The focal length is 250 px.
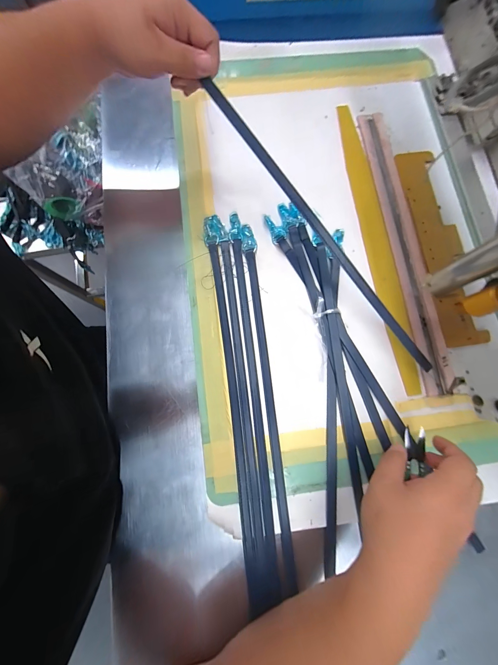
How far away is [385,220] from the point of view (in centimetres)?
38.4

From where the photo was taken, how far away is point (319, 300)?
1.117 ft

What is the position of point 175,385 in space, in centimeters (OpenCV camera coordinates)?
(-10.2, 7.3, 34.1)

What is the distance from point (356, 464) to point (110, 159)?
1.972 ft

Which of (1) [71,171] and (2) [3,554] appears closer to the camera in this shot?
(2) [3,554]

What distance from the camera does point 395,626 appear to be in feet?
0.651

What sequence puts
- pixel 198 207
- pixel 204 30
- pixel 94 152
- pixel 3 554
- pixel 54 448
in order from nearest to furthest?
pixel 3 554 → pixel 54 448 → pixel 204 30 → pixel 198 207 → pixel 94 152

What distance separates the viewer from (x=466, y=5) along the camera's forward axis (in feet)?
1.336

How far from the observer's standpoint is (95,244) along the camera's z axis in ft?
2.169

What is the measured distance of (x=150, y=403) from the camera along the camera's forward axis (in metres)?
0.334

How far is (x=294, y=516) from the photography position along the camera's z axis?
1.016ft

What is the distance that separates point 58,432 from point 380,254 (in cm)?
45.8

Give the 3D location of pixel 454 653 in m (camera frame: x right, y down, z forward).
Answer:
(0.240, 0.374, 0.288)

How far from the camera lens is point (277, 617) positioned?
253 mm

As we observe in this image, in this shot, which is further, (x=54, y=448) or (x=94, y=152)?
(x=94, y=152)

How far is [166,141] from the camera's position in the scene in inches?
16.29

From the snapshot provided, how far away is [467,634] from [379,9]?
6.562ft

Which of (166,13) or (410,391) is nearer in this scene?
(166,13)

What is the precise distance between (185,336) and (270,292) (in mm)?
138

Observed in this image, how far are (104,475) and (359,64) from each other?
75.3 cm

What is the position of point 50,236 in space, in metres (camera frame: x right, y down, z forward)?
(-0.515, -0.248, 0.642)

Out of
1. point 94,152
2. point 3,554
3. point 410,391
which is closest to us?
point 3,554

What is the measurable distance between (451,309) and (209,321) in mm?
352
